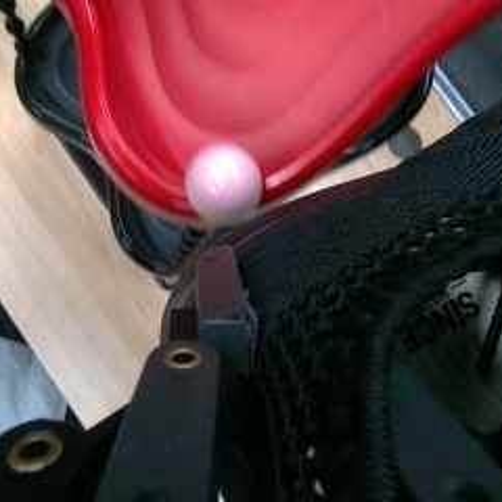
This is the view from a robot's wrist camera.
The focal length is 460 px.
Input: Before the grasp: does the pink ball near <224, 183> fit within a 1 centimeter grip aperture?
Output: no
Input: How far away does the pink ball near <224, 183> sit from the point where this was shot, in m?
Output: 0.189 meters
